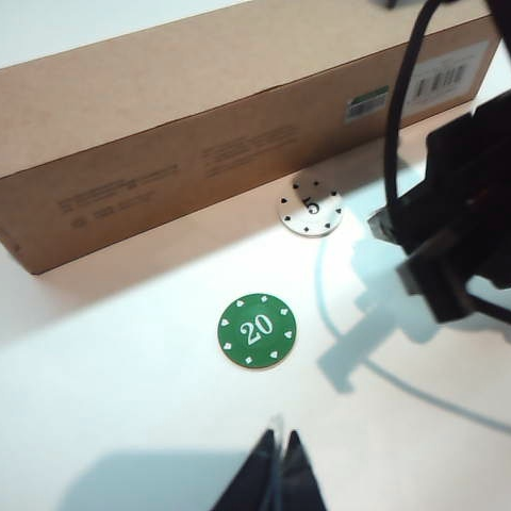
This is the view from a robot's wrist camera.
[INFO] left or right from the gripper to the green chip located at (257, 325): left
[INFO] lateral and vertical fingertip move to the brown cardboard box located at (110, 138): 8.3 centimeters to the left, 2.4 centimeters up
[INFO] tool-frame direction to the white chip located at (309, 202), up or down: down
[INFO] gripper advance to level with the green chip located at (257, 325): 12.8 centimeters
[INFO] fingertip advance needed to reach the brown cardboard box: 13.8 centimeters
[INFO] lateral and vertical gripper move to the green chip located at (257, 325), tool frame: 2.6 centimeters to the left, 6.6 centimeters down
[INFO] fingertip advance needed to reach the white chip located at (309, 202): 19.4 centimeters
